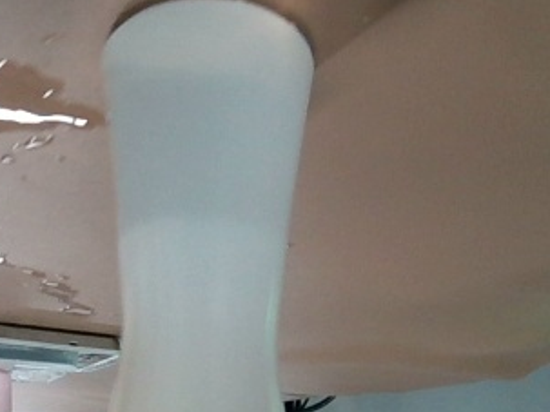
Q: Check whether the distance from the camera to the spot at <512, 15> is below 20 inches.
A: Yes
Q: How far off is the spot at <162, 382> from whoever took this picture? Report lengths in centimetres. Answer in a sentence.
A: The spot at <162, 382> lies at roughly 18.6 centimetres from the camera.
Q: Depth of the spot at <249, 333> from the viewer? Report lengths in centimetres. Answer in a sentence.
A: The camera sees the spot at <249, 333> at a depth of 20.1 centimetres.
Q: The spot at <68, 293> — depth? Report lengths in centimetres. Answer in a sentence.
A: From the viewpoint of this photo, the spot at <68, 293> is 54.9 centimetres away.
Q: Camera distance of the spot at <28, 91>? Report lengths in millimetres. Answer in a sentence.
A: Relative to the camera, the spot at <28, 91> sits at a depth of 256 millimetres.
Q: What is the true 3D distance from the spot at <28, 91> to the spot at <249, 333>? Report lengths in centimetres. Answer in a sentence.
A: distance from the spot at <28, 91> to the spot at <249, 333> is roughly 12.9 centimetres
